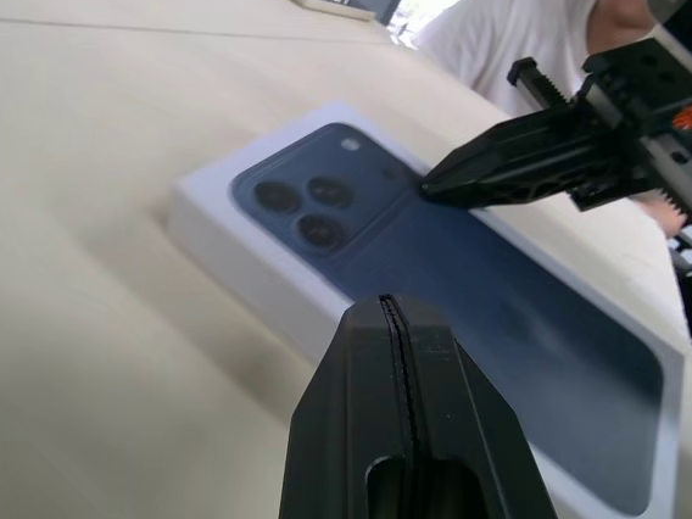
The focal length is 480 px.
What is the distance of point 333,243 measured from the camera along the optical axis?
152 mm

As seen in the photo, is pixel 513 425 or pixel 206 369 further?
pixel 206 369

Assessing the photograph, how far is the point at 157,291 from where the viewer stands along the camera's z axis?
131 mm

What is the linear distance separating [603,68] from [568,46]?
29.38 inches

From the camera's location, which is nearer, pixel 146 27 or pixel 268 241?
pixel 268 241

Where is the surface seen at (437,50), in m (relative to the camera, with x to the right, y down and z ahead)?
(0.159, -0.361, 0.832)

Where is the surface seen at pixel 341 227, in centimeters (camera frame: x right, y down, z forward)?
(-0.1, -1.0, 15.8)

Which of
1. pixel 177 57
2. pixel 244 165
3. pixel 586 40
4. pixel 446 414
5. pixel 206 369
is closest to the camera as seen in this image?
pixel 446 414

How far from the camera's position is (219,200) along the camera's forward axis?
14.4 centimetres

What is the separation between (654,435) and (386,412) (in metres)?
0.13

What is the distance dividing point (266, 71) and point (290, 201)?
167 millimetres

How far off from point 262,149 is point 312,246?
1.77 inches

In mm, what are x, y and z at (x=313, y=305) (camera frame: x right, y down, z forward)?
(-9, 13, 136)

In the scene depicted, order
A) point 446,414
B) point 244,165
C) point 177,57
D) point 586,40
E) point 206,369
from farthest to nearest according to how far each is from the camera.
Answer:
point 586,40 > point 177,57 > point 244,165 > point 206,369 > point 446,414

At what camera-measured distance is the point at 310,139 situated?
7.28 inches

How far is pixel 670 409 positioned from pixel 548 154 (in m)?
0.10

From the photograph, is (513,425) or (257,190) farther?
(257,190)

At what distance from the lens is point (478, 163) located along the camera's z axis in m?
0.19

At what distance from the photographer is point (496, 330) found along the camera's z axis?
0.15 metres

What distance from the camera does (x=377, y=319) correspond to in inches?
3.24

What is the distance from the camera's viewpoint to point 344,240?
0.506 feet

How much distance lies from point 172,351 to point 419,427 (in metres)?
0.08

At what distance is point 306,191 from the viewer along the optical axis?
16.3 centimetres
